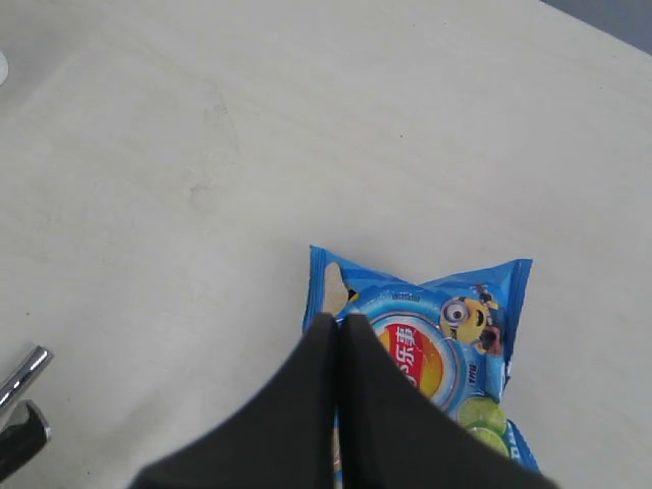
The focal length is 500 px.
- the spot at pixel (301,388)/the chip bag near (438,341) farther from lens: the chip bag near (438,341)
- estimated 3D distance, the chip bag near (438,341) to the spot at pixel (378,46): 21.9 centimeters
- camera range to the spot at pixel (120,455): 27.1 centimeters
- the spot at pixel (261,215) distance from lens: 31.9 centimeters
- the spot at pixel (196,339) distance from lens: 29.2 centimeters
